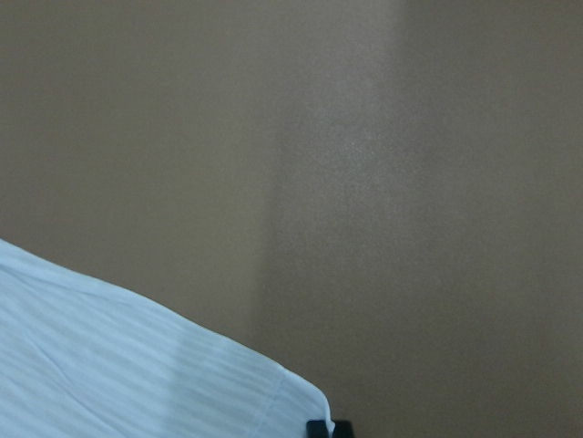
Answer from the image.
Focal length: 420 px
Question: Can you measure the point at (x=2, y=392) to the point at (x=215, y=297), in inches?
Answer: Somewhere around 3.5 inches.

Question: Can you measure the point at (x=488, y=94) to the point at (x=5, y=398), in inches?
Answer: Somewhere around 9.7 inches.

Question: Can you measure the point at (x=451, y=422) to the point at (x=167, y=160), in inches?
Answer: Somewhere around 6.4 inches.

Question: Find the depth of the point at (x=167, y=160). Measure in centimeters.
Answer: The camera is 19.7 centimeters from the point at (x=167, y=160).

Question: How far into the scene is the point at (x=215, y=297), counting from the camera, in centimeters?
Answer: I'd estimate 17.5 centimeters.

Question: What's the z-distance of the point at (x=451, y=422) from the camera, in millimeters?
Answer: Estimated at 155 millimeters.

